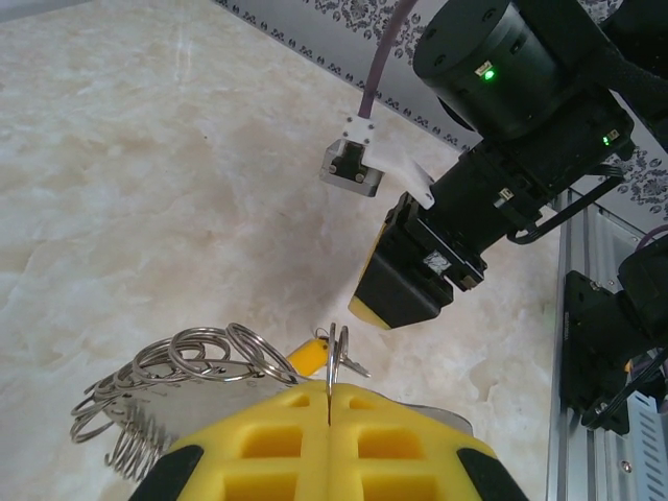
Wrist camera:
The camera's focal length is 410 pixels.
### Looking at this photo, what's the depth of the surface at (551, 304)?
From the lens, the surface at (551, 304) is about 482 millimeters away.

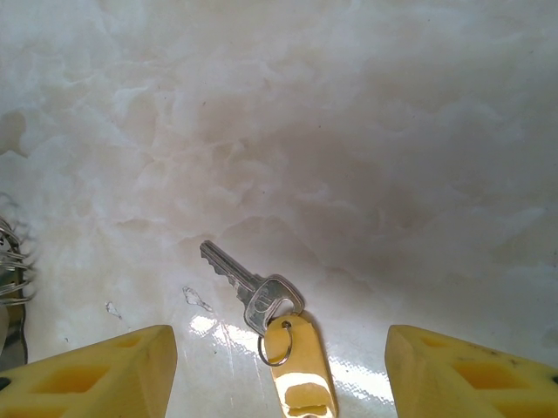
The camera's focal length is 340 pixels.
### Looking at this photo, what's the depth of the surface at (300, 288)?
From the lens, the surface at (300, 288) is about 137 millimeters away.

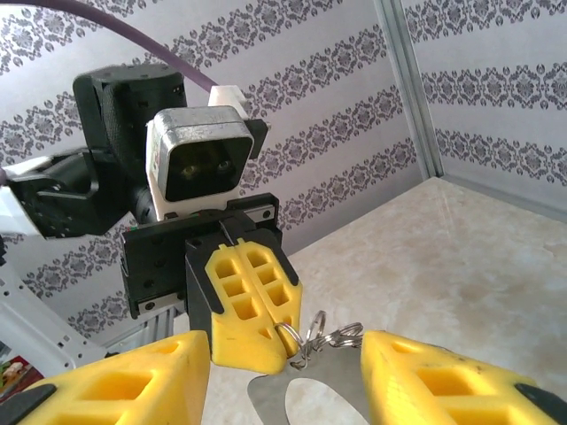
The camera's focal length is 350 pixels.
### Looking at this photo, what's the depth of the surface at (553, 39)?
From the lens, the surface at (553, 39) is about 479 millimeters away.

